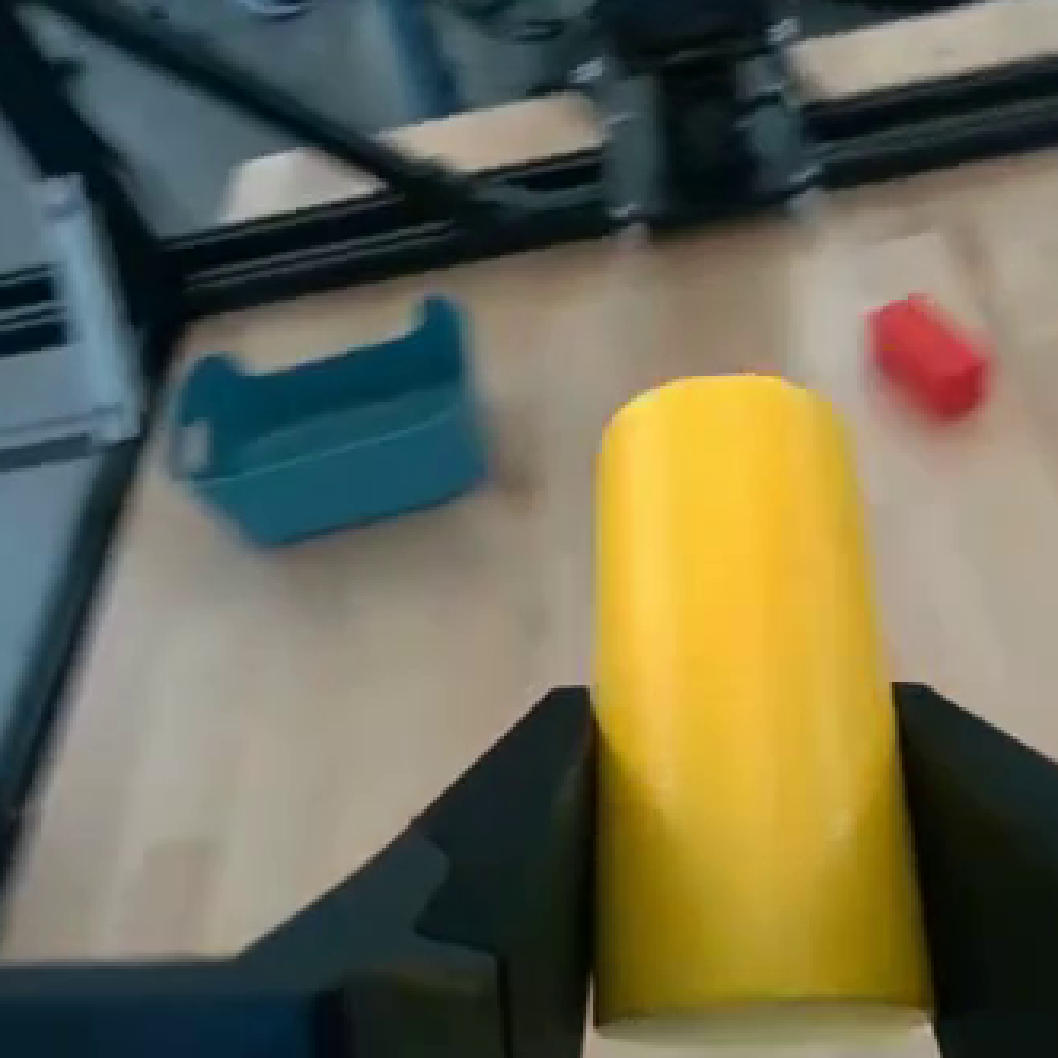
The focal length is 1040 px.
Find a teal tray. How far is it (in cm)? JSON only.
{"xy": [358, 457], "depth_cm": 47.5}
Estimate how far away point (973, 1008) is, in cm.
8.2
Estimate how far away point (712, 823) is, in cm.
8.6
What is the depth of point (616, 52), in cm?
57.4
